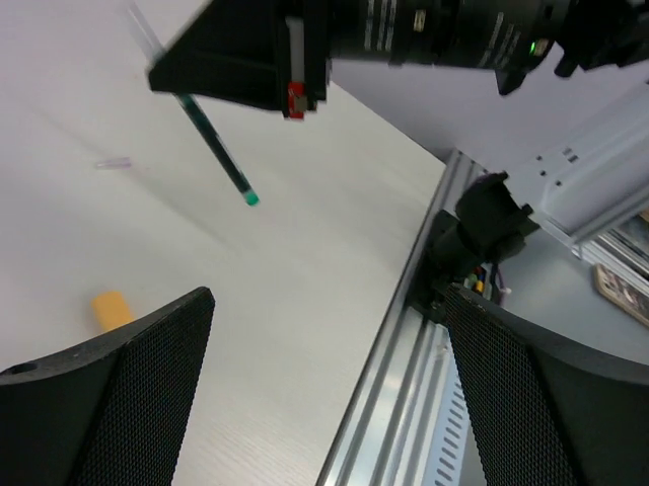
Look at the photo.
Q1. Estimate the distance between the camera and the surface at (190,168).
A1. approx. 17.9 inches

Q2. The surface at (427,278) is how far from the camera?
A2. approx. 20.1 inches

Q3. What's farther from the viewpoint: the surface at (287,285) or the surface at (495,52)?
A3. the surface at (287,285)

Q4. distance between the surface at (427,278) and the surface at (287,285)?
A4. approx. 7.5 inches

